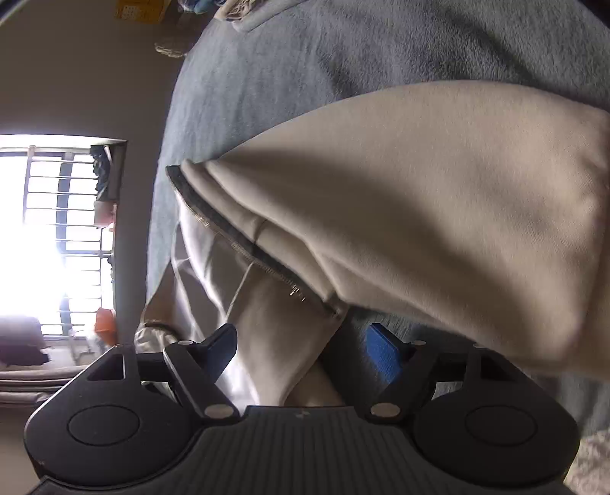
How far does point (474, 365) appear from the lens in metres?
0.07

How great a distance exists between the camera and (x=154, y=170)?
1.40m

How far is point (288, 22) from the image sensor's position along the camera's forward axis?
24.9 cm

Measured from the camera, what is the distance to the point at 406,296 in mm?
130

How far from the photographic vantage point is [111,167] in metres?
1.34

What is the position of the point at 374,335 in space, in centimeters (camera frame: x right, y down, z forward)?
(3.0, 3.2, 11.6)

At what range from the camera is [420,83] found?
0.427 feet

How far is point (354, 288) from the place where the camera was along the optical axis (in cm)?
15.4

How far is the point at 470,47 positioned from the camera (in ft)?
0.34

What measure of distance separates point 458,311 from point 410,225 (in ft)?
0.17

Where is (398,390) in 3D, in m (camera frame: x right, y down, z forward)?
(0.025, 0.034, 0.066)

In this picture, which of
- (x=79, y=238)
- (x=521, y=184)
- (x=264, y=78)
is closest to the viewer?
(x=521, y=184)

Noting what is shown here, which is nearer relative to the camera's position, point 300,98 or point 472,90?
point 472,90

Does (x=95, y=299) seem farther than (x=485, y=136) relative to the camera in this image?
Yes

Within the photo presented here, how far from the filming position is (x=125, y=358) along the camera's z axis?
7.3 centimetres

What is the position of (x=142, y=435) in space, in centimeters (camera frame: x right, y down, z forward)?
(-3.4, 3.7, 4.4)

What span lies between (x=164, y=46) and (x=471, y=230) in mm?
1143

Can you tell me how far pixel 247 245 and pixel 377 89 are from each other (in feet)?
0.50

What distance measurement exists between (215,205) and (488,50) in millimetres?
245

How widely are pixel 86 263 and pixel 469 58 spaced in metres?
2.55

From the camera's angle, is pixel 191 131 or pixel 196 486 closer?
pixel 196 486

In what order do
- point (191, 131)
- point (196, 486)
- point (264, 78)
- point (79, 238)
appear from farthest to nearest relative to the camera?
point (79, 238) > point (191, 131) > point (264, 78) > point (196, 486)

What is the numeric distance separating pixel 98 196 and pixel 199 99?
1.34 metres
